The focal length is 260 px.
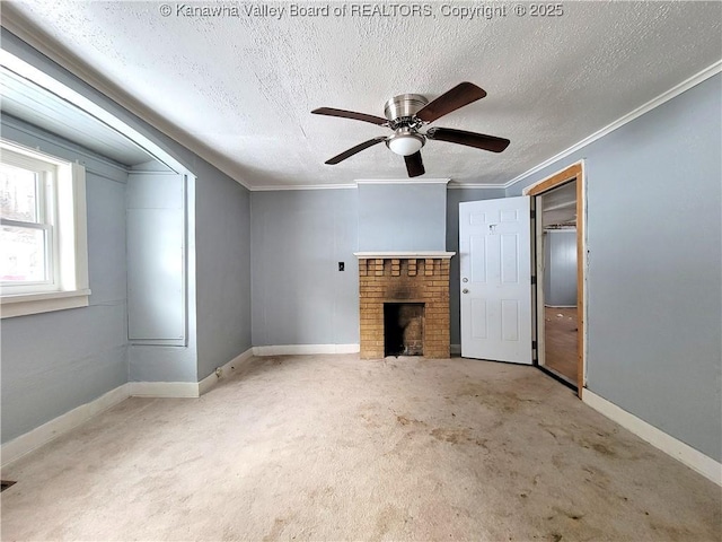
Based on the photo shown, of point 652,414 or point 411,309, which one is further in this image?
point 411,309

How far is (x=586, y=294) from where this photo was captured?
2283 millimetres

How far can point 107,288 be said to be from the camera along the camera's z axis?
2273 mm

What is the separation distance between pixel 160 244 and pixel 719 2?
376cm

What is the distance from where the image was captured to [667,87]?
1.60 metres

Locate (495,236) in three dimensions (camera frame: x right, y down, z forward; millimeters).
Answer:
(1678, -428, 3229)

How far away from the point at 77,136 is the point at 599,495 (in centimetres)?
405

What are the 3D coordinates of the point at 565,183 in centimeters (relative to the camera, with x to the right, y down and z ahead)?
(204, -87, 258)

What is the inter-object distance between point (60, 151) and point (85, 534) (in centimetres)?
242

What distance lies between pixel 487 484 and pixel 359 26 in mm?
2399

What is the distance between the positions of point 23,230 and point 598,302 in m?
4.44

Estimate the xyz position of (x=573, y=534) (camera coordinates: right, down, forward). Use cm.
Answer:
(96, 118, 117)

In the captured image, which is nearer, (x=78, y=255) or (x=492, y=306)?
(x=78, y=255)

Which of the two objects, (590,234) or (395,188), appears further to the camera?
(395,188)

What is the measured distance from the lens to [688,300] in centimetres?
158

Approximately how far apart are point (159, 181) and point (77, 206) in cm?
62

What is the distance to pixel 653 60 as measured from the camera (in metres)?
1.39

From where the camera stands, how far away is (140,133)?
5.90 ft

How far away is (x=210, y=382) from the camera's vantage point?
261cm

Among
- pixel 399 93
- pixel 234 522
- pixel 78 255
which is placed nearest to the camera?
pixel 234 522

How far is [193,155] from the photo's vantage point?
243 cm

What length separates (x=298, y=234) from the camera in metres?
3.62

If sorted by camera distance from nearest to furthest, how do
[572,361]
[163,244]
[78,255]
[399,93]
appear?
[399,93] < [78,255] < [163,244] < [572,361]
